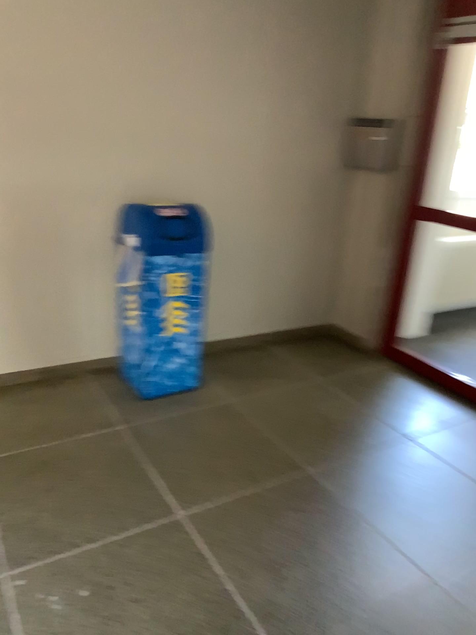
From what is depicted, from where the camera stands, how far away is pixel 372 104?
3.57 m

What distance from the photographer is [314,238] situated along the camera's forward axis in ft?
12.5

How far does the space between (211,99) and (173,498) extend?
224cm

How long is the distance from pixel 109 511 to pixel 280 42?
293 cm

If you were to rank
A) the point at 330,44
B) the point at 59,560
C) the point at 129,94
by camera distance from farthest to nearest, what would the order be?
the point at 330,44 → the point at 129,94 → the point at 59,560

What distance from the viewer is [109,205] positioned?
301 centimetres

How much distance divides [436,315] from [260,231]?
1.38 m

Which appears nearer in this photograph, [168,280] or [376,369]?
[168,280]

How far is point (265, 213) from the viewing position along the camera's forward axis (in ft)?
11.7

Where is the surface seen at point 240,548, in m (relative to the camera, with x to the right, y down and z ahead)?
(0.01, 0.90, 2.02)

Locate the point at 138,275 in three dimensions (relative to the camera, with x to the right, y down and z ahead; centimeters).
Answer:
(-54, -19, 291)

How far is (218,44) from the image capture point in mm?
3186

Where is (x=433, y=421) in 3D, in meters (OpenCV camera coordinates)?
(1.13, 0.64, 3.05)

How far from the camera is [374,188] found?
12.2ft

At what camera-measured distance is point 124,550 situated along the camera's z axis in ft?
6.47

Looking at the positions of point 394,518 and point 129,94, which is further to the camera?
point 129,94

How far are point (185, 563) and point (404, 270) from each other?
104 inches

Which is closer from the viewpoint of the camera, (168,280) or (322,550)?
(322,550)

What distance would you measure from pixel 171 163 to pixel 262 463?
5.80 feet

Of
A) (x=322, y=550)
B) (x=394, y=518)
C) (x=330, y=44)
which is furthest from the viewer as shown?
(x=330, y=44)

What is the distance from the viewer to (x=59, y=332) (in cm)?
315

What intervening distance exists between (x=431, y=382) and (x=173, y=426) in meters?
1.79

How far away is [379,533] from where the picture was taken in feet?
7.05
